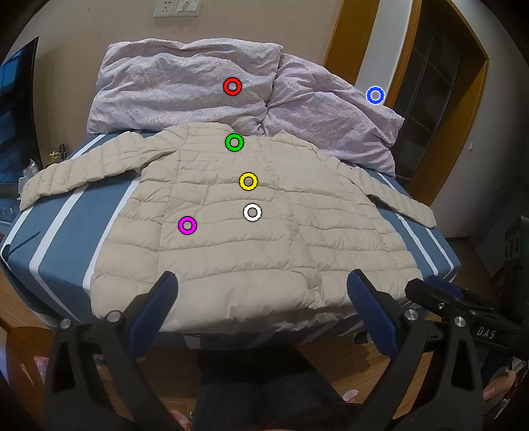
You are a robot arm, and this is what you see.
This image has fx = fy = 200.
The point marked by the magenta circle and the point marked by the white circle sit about 10.0 centimeters from each other.
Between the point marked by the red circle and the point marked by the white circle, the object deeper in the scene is the point marked by the red circle.
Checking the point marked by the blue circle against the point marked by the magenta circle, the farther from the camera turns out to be the point marked by the blue circle.
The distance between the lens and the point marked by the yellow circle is 38.5 centimeters.
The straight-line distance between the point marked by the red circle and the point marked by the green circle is 20.5 centimeters.
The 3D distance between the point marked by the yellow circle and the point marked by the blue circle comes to 81.3 centimeters.
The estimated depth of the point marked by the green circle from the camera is 51.6 centimeters.
